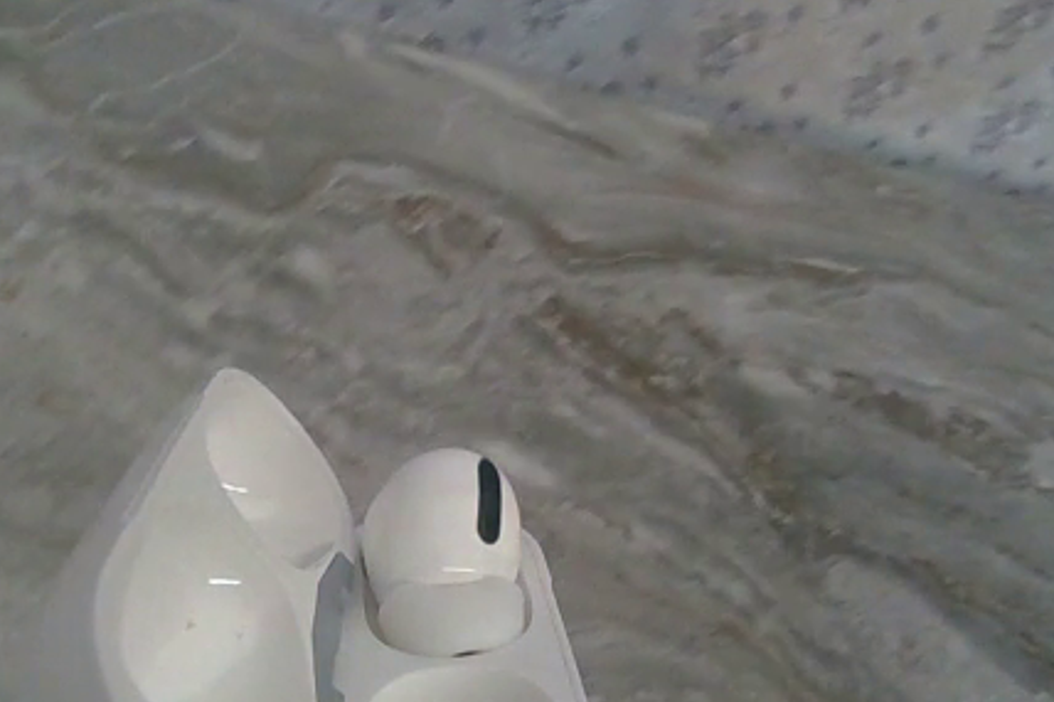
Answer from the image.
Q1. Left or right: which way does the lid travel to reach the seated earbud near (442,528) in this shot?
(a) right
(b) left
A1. (a)

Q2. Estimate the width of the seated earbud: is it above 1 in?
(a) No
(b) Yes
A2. (a)

